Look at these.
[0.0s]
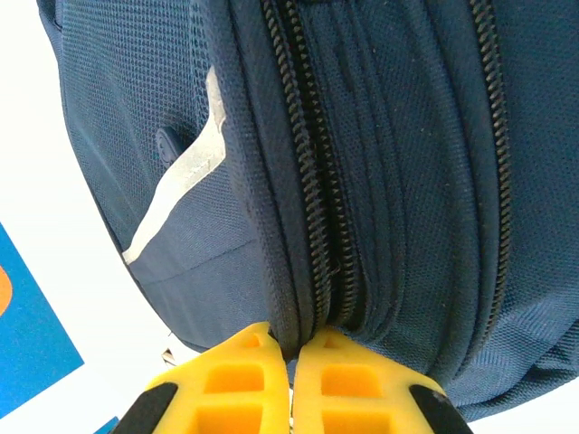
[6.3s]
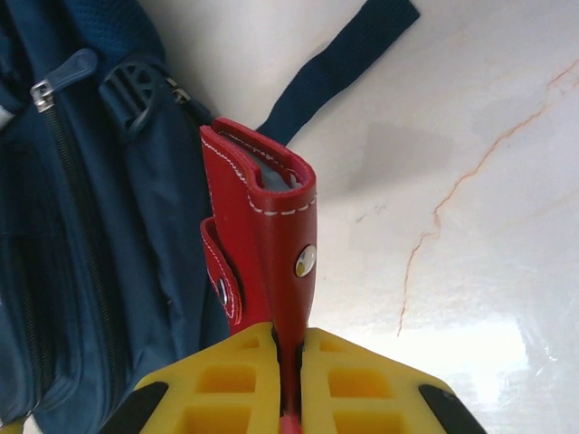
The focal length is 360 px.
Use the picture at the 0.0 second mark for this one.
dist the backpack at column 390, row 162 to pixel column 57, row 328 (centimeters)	75
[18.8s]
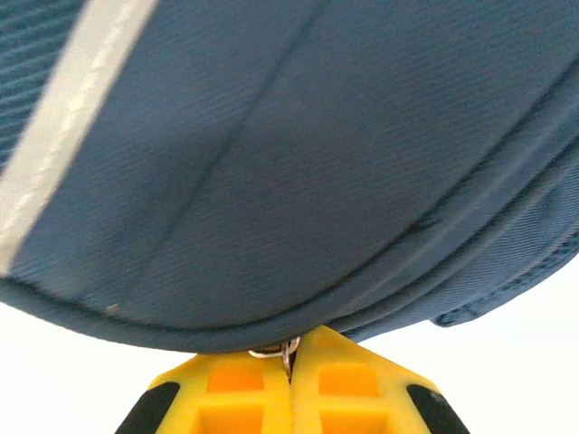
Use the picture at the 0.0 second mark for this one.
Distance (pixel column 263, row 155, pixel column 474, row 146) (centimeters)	5
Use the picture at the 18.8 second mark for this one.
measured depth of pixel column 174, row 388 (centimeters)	6
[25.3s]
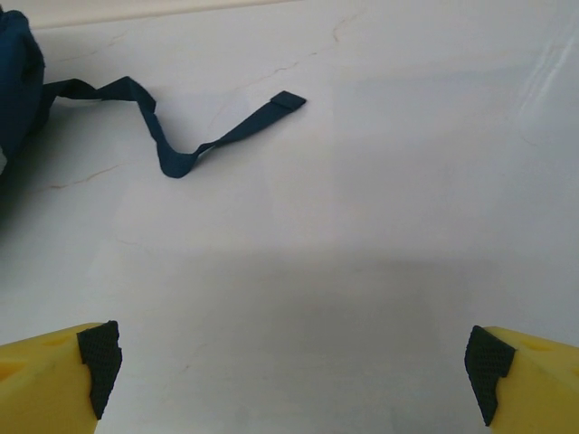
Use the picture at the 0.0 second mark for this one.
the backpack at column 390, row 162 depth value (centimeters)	8
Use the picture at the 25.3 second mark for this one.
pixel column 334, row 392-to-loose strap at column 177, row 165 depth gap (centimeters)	8
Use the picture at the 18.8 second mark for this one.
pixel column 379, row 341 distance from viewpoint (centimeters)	20
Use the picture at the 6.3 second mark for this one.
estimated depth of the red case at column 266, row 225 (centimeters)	7
